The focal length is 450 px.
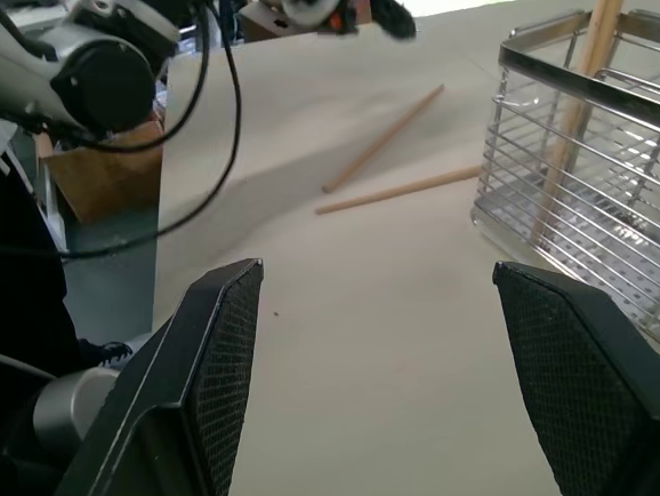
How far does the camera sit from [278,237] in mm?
366

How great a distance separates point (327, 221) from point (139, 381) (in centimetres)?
31.9

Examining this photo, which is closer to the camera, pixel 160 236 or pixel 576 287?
pixel 576 287

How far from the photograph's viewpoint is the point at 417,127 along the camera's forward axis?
47.4cm

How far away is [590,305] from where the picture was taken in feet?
0.241

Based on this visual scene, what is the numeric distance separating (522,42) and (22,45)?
0.982 ft

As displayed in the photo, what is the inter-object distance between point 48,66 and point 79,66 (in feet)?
0.074

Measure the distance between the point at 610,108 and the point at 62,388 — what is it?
43.0cm

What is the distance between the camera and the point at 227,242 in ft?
1.195

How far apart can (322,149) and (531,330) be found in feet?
1.271

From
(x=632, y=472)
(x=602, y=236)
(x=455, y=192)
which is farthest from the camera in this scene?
(x=455, y=192)

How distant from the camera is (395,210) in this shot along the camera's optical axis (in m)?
0.381

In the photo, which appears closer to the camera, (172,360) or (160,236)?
(172,360)

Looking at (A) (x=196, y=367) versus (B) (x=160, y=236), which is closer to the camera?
(A) (x=196, y=367)

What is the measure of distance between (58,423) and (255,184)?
25.6 cm

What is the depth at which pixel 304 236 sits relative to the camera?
1.198 feet

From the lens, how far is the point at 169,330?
68 millimetres

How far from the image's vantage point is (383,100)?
520 millimetres

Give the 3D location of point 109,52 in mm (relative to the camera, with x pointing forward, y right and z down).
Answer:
(271, -137, -121)

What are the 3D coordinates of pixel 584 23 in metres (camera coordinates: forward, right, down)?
(0.287, 0.159, -0.141)

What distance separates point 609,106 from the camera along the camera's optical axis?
0.222m

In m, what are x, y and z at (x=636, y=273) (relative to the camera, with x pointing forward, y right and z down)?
(0.266, 0.178, 0.015)

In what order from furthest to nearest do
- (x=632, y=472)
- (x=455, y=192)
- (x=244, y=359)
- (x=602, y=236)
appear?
(x=455, y=192)
(x=602, y=236)
(x=244, y=359)
(x=632, y=472)
